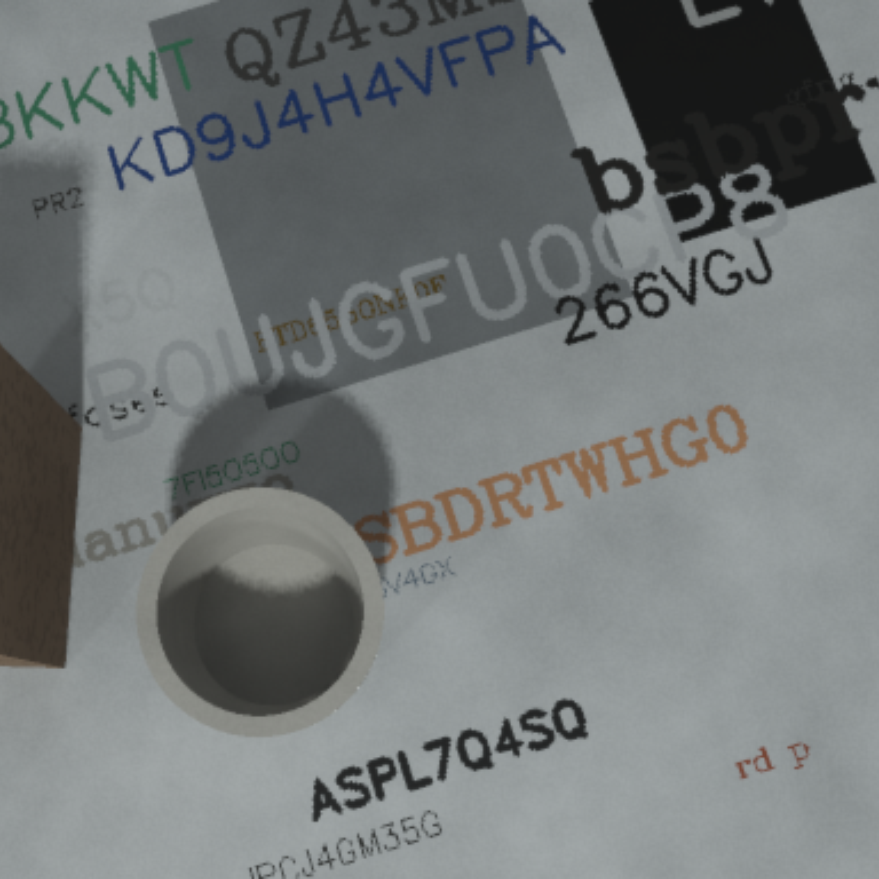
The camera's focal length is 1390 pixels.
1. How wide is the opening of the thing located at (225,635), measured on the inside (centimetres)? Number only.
4.5
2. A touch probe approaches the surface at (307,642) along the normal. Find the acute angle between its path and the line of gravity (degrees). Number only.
0
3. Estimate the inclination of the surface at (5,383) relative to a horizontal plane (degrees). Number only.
90
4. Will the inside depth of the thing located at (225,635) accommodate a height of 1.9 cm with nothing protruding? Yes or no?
Yes.
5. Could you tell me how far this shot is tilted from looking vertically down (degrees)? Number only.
12
